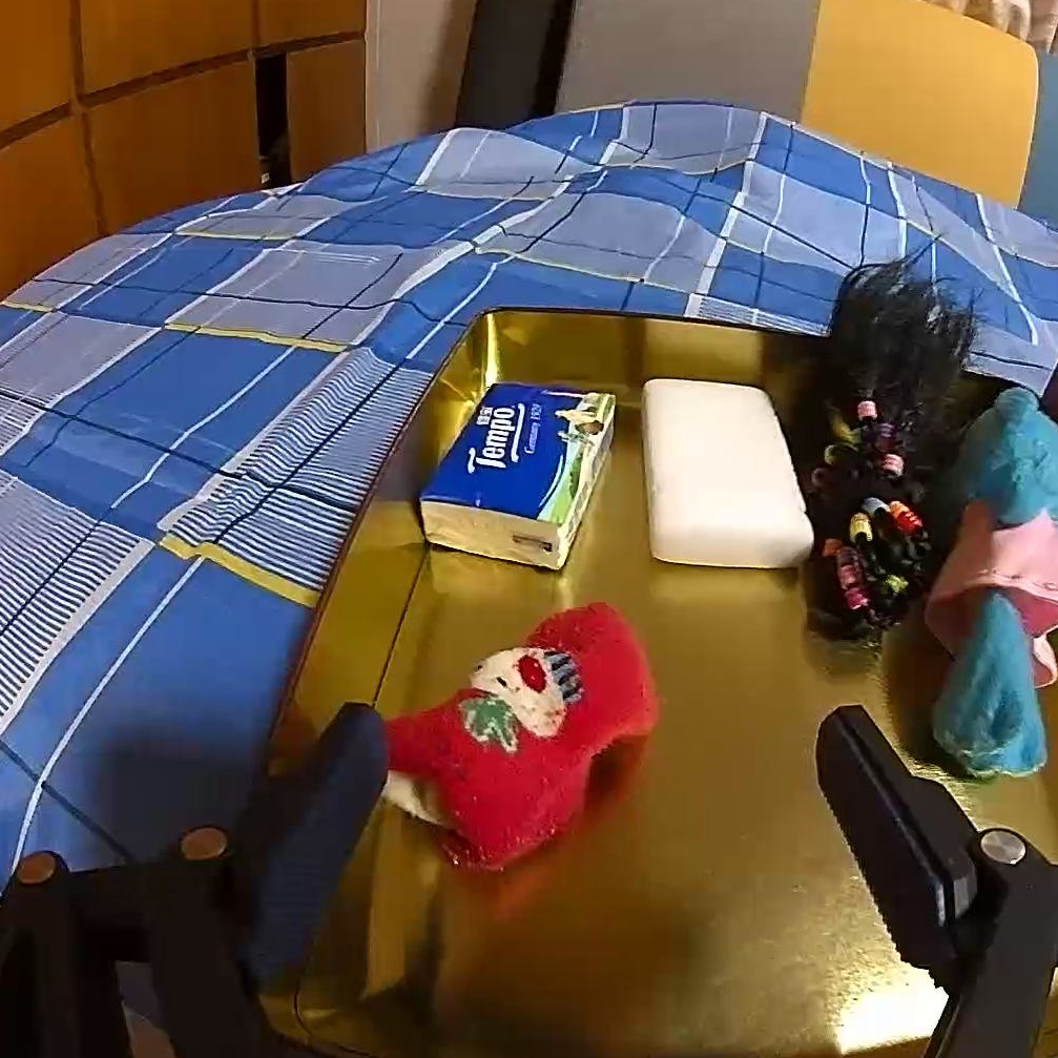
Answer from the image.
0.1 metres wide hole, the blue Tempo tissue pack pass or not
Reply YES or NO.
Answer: YES
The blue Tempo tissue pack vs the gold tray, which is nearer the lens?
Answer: It's the gold tray.
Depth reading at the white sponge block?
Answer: It's about 0.235 metres away.
